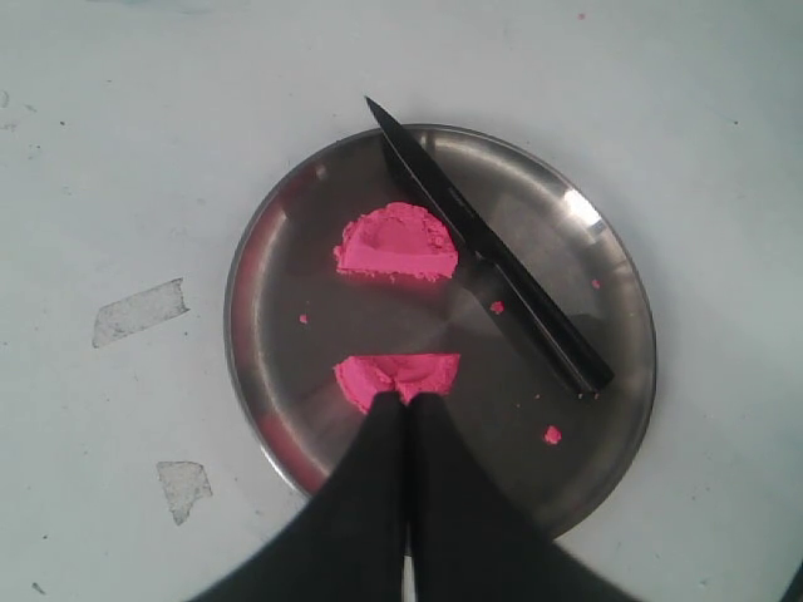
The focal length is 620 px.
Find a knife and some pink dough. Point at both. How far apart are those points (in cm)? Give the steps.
Knife: at (567, 350), depth ≈ 37.7 cm
Pink dough: at (399, 238), depth ≈ 36.2 cm
Offset across the image ≈ 12.3 cm
Depth offset = 37.7 - 36.2 = 1.5 cm
Straight-line distance = √(offset across the image² + depth offset²) = √(12.3² + 1.5²) = 12.4 cm
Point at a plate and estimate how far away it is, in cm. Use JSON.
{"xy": [299, 316], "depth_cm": 35.5}
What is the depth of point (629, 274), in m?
0.405
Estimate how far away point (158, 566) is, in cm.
29.7
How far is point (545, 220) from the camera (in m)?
0.415
